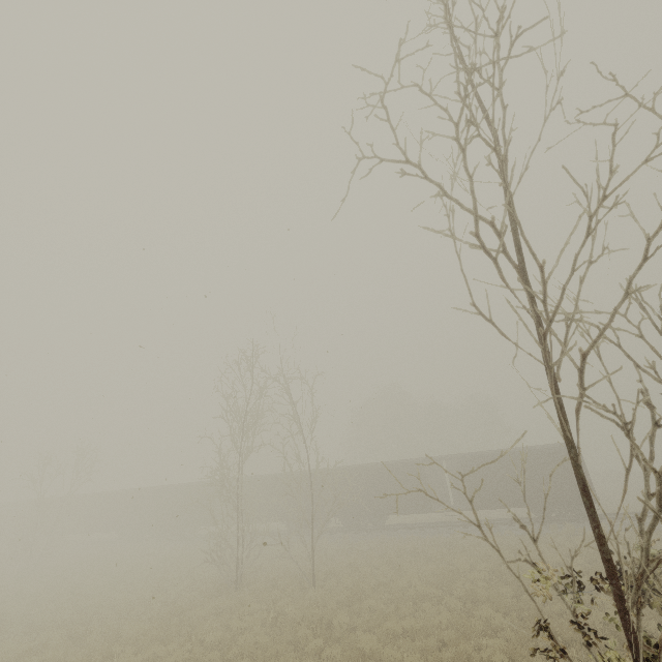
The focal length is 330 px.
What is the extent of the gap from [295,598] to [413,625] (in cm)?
596

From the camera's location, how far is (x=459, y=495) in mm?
27391

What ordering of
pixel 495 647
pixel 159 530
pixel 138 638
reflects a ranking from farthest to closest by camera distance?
1. pixel 159 530
2. pixel 138 638
3. pixel 495 647

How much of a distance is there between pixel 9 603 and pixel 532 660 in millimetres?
24433

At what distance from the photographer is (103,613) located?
1496 cm

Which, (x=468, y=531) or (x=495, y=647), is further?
(x=468, y=531)

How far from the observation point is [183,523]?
31.5m

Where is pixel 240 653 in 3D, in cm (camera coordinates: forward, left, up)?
(1016, 278, -989)

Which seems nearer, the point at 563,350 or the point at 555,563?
the point at 563,350

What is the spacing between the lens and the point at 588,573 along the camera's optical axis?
13445mm

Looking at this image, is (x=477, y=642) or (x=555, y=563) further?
(x=555, y=563)

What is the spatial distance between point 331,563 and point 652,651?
20.3 meters

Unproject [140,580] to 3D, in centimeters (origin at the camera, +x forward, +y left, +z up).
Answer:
(2011, 1159, -1518)

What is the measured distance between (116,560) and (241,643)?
2312 cm

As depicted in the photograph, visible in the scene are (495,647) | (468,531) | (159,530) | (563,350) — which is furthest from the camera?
(159,530)

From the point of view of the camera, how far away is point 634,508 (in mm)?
26703

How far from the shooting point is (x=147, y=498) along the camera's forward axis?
34281 millimetres

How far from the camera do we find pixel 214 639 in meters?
11.1

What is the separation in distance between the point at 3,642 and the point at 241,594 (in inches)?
341

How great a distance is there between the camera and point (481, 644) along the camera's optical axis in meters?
9.71

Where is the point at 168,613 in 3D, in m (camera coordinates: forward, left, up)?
(13.91, 6.84, -11.89)

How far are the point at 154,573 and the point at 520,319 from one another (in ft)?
86.7

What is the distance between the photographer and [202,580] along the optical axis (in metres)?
18.9
